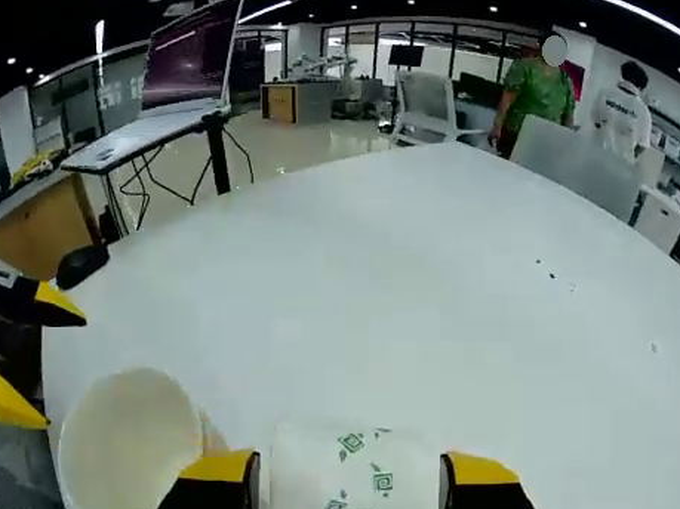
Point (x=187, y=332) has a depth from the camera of 0.27 metres.
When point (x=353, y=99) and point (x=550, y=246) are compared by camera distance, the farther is point (x=353, y=99).
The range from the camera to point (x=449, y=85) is 1.43 metres.
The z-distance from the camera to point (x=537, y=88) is 1.37 metres.
